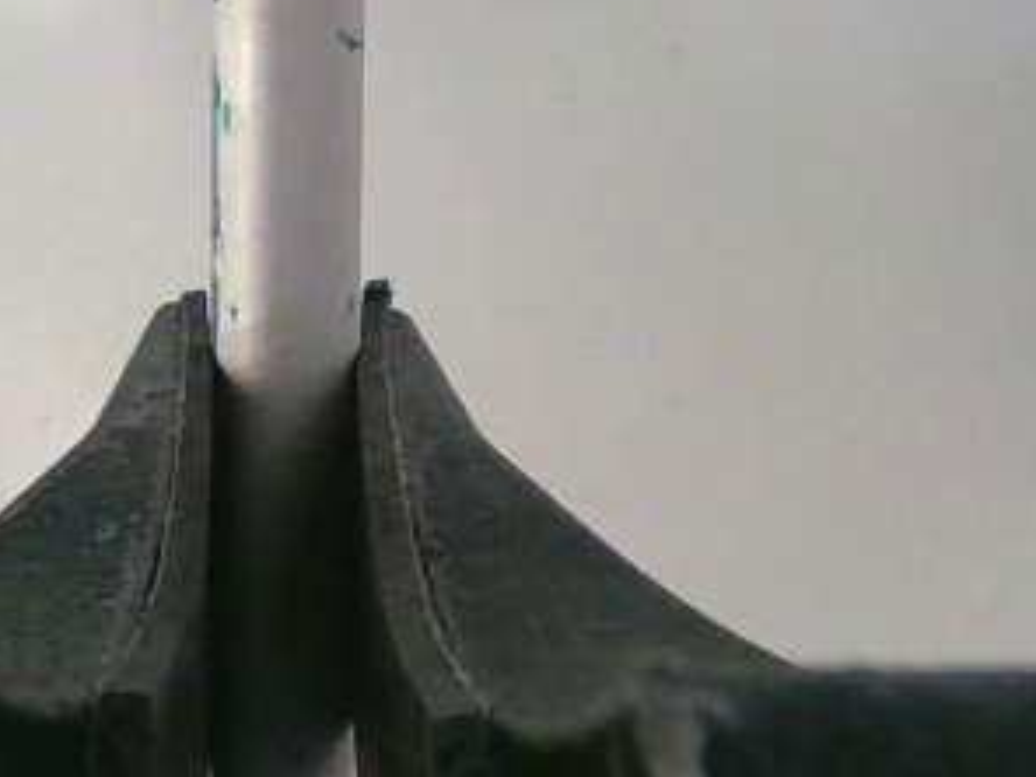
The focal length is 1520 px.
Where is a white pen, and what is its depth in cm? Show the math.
Pixel: (292, 26)
Endpoints: (211, 225), (358, 225)
Size in the image = 358 - 211 = 147 px
Real size ≈ 1.2 cm
Depth = focal length * real size / size in the image = 1520 * 1.2 / 147 = 12.4 cm
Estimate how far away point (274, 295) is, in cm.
11.9
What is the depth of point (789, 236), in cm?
36.8
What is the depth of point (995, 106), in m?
0.366
